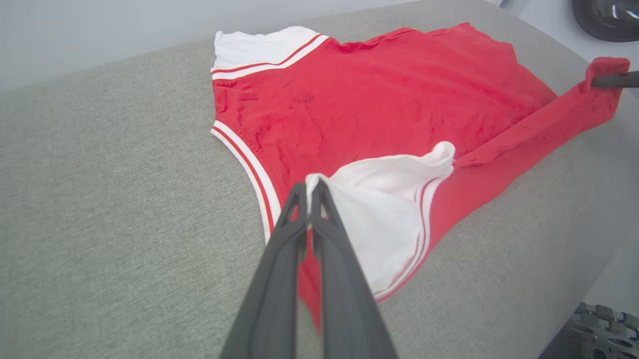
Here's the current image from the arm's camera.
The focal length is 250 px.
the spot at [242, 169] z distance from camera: 8.7 inches.
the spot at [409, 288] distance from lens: 7.4 inches.
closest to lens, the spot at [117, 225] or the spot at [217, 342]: The spot at [217, 342].
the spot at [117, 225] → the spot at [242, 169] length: 4.1 inches.
